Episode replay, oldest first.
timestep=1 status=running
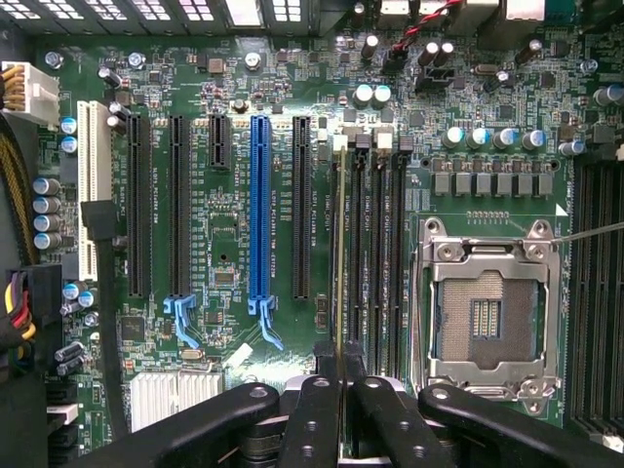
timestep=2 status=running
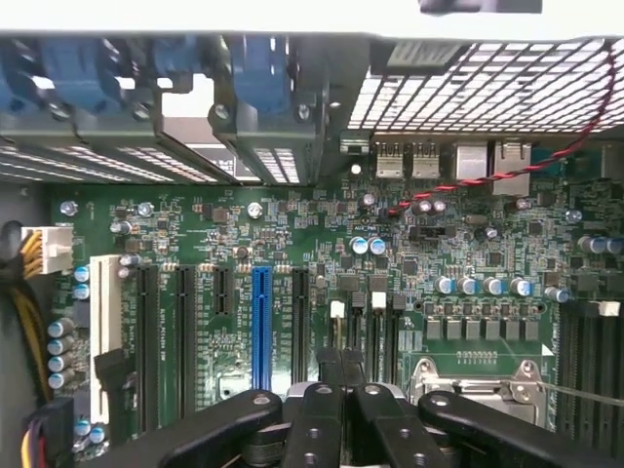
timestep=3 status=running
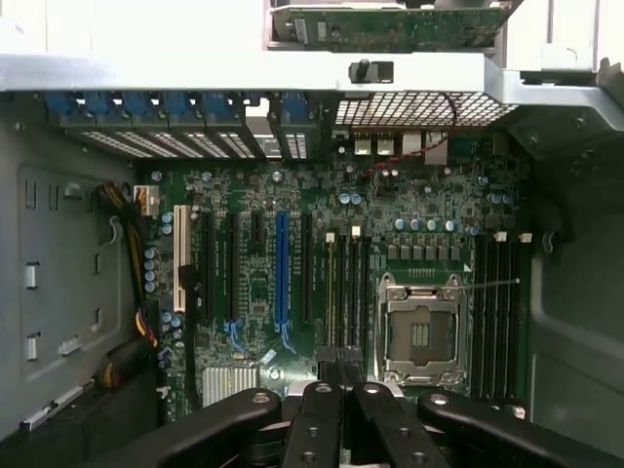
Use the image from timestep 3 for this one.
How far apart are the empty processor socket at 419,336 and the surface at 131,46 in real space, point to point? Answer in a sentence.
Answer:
The empty processor socket at 419,336 and the surface at 131,46 are 35.1 centimeters apart.
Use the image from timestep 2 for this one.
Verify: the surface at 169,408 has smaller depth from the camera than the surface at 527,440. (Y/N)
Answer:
N.
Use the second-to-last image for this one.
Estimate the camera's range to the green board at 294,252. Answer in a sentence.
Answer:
Looking through the camera, the green board at 294,252 is about 20.6 centimeters away.
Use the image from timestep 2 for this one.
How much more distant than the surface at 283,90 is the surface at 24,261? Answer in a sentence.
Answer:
From the viewpoint, the surface at 24,261 is farther than the surface at 283,90 by approximately 8.4 centimeters.
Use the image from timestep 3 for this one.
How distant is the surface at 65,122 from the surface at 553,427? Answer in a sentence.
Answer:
distance from the surface at 553,427 to the surface at 65,122 is roughly 39.1 centimeters
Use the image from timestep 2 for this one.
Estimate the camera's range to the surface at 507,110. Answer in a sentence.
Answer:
Looking through the camera, the surface at 507,110 is about 13.8 centimeters away.
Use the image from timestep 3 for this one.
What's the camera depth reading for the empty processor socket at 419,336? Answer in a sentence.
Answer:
The camera sees the empty processor socket at 419,336 at a depth of 31.9 centimeters.
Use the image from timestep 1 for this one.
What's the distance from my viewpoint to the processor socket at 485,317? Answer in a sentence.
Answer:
The distance from the camera to the processor socket at 485,317 is 19.6 centimeters.
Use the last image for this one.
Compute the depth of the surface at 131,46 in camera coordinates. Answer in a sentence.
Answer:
The surface at 131,46 has a depth from the camera of 33.1 centimeters.
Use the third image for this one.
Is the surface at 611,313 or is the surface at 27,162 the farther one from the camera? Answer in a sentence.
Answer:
Of the surface at 611,313 and the surface at 27,162, the camera is farther from the surface at 611,313.
